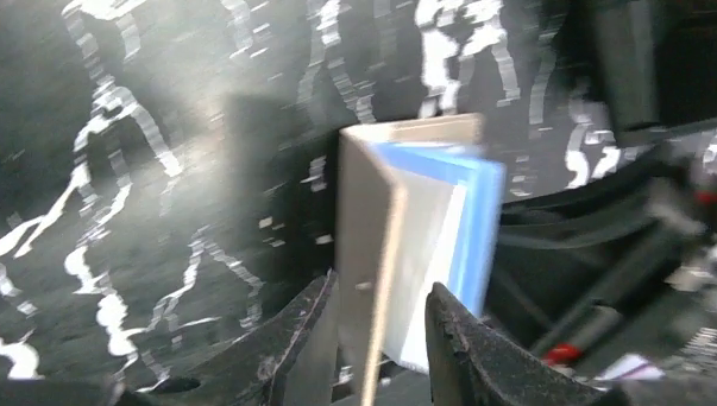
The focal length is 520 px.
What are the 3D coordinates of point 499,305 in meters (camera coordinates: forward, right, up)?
(0.240, 0.068, -0.049)

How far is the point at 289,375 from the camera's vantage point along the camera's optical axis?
0.079 metres

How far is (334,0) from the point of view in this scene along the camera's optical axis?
8.45 inches

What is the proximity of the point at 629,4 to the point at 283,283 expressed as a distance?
0.228 metres

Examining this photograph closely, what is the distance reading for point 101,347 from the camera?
8.21 inches

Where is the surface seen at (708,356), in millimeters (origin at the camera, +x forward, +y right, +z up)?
(193, 139, -61)

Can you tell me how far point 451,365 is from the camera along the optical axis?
0.287 feet

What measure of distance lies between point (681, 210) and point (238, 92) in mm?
169

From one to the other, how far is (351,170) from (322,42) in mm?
55

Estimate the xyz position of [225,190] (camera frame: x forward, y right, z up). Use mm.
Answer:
(216, -55, 5)

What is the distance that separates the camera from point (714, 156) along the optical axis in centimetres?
51.9

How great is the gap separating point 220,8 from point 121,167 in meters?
0.068

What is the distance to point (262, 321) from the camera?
9.85 inches

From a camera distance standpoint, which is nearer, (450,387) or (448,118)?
(450,387)

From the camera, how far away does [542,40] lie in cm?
29.8

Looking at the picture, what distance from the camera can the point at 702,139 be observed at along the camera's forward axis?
1.594 ft

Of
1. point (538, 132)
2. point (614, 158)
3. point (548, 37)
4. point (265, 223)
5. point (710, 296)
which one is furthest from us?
point (614, 158)

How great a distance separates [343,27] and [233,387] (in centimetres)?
18.0

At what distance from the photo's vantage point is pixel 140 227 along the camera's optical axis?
0.201 metres

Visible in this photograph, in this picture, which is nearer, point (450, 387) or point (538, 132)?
point (450, 387)

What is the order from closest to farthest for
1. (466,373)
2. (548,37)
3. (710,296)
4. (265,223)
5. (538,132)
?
(466,373)
(710,296)
(265,223)
(548,37)
(538,132)

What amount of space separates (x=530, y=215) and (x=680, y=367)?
88 millimetres

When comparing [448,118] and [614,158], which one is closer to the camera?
[448,118]
